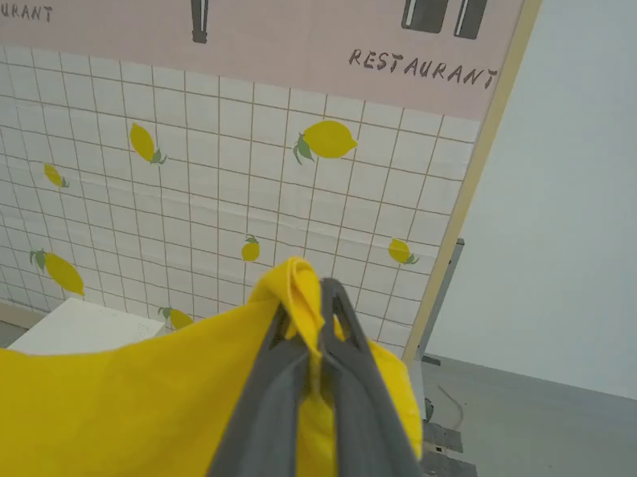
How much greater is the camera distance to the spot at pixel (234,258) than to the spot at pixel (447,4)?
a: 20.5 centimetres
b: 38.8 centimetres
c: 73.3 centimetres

a: 20.5 centimetres

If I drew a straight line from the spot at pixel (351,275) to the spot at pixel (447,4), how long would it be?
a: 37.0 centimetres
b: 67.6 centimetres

a: 37.0 centimetres

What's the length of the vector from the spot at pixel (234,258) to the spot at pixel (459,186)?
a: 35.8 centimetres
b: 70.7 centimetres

a: 35.8 centimetres

